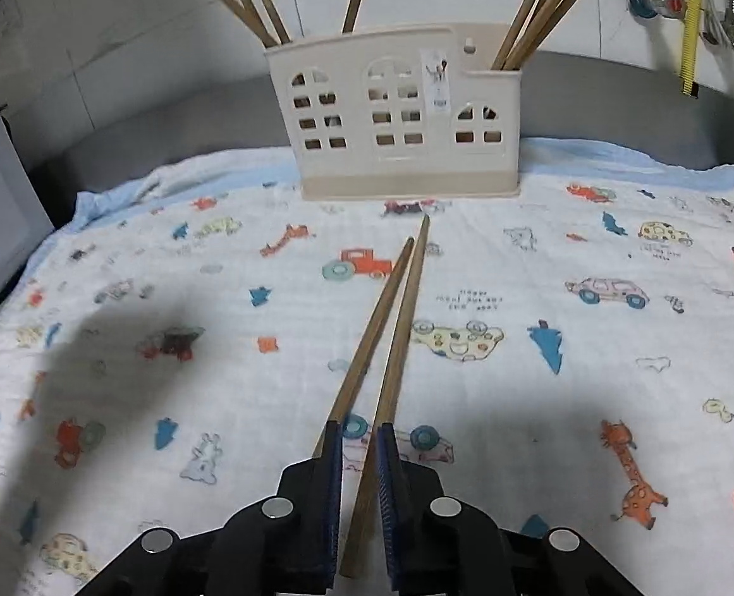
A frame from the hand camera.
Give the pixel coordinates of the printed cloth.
(577,349)
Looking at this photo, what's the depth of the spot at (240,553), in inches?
~2 inches
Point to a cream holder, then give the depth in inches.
(394,115), 11 inches
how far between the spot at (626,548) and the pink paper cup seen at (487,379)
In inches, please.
Pink paper cup not found
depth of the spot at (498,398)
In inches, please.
~7 inches
